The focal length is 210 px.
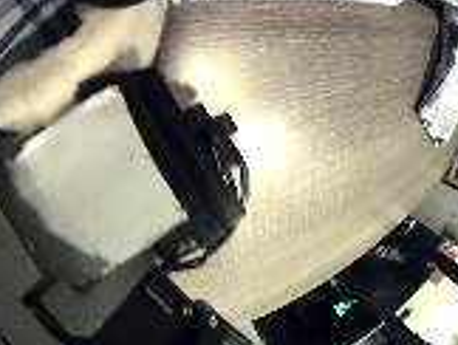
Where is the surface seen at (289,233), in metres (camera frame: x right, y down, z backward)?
(0.037, 0.038, -0.129)

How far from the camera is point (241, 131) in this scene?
82 mm

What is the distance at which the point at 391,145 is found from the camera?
0.129m

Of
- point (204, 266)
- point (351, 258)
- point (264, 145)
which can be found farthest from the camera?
point (351, 258)

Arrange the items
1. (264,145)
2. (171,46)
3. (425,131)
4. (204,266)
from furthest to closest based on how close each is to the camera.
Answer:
(425,131), (204,266), (264,145), (171,46)

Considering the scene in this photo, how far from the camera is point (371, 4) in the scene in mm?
69

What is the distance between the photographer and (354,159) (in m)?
0.118

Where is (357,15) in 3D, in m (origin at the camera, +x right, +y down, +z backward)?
(0.060, -0.070, -0.071)

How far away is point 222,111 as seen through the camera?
75 millimetres

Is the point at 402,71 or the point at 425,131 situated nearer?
the point at 402,71

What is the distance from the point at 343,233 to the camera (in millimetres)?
161

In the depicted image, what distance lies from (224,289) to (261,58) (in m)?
0.140

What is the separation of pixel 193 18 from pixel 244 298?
0.177m

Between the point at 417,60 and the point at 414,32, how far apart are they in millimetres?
21

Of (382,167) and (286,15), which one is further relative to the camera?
(382,167)

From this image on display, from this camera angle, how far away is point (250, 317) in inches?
7.25

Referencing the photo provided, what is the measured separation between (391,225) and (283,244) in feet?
0.565

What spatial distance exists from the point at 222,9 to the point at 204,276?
13.1 centimetres

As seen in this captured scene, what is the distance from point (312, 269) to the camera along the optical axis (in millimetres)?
174

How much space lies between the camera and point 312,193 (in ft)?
0.386

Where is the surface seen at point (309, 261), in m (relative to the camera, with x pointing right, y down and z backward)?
(0.062, 0.073, -0.162)

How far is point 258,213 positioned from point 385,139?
0.101 meters

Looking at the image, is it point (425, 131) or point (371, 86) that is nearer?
point (371, 86)
